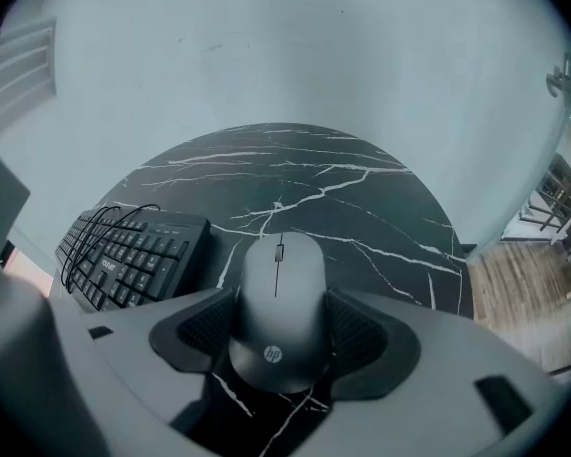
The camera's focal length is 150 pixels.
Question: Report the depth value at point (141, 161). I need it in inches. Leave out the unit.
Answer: 22.5

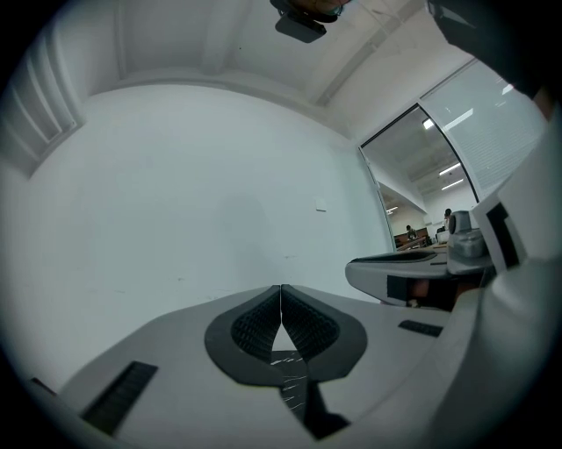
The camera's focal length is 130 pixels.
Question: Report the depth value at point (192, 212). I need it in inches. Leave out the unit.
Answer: 20.2

